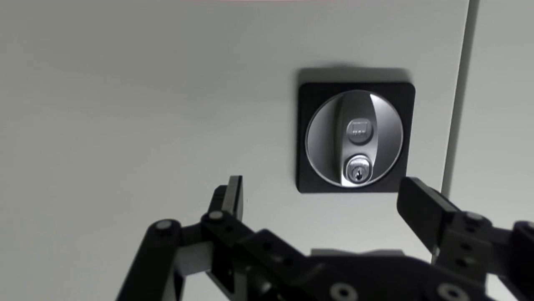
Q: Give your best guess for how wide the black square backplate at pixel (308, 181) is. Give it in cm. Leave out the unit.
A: 8.8
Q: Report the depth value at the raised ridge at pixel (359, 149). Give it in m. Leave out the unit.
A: 0.208
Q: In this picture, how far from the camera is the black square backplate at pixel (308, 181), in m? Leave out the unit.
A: 0.224
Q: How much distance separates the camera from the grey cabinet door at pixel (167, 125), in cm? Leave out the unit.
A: 21.6
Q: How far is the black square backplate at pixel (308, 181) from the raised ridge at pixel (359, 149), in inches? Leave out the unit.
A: 1.8
